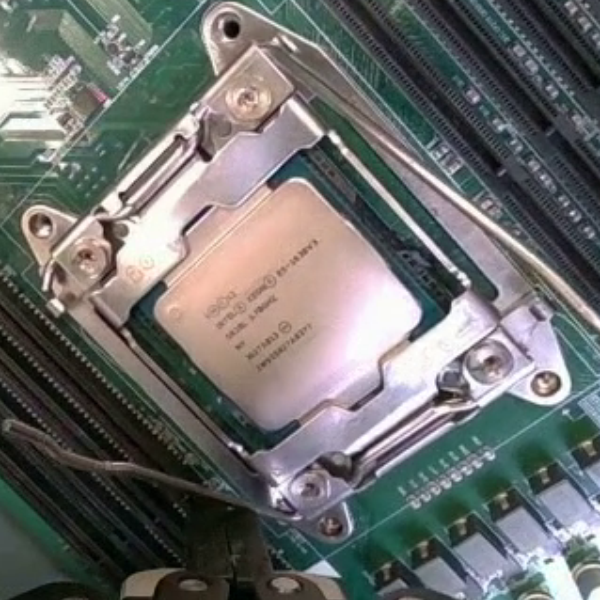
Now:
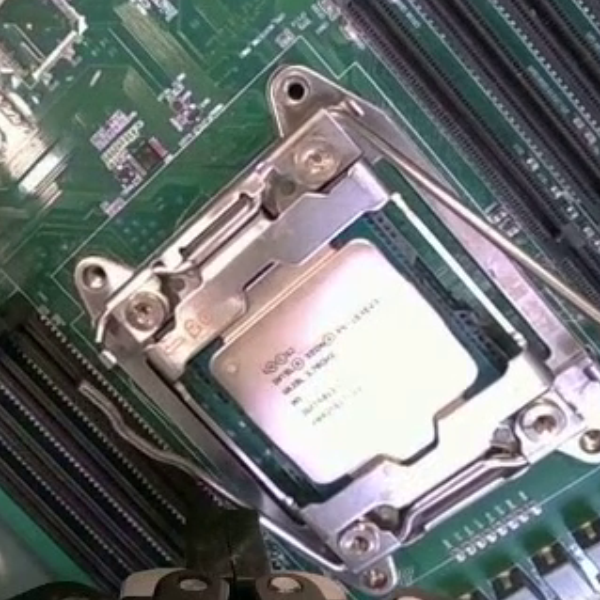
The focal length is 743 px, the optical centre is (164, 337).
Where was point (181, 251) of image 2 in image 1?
[120, 195]
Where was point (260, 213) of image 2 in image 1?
[196, 154]
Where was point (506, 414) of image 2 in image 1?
[453, 356]
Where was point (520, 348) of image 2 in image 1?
[463, 288]
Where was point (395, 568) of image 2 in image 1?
[350, 516]
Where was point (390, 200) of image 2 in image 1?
[325, 137]
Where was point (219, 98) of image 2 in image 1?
[154, 39]
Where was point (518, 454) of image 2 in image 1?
[467, 397]
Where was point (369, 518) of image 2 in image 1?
[320, 464]
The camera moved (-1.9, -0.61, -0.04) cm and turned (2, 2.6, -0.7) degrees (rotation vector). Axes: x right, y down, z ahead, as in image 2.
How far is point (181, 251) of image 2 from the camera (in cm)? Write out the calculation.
In image 1: (120, 195)
Lens distortion: small
Without the rotation = (120, 195) rotated by (-2, -2.6, 0.7) degrees = (88, 221)
Shift in x = 88 - 181 = -93 px
Pixels from centre = 88 - 164 = -76 px
Depth = (focal length · move right - pixels from centre · move ahead) / shift = (743 · (-1.9) - (-76) · (-0.04)) / (-93) = (-1411.7 - 3.04) / (-93) = -1414.74 / (-93) = 15.2 cm
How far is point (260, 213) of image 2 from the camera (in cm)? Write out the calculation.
In image 1: (196, 154)
Lens distortion: small
Without the rotation = (196, 154) rotated by (-2, -2.6, 0.7) degrees = (164, 182)
Shift in x = 164 - 260 = -96 px
Pixels from centre = 164 - 164 = 0 px
Depth = (focal length · move right - pixels from centre · move ahead) / shift = (743 · (-1.9) - 0 · (-0.04)) / (-96) = (-1411.7 - 0) / (-96) = -1411.7 / (-96) = 14.7 cm
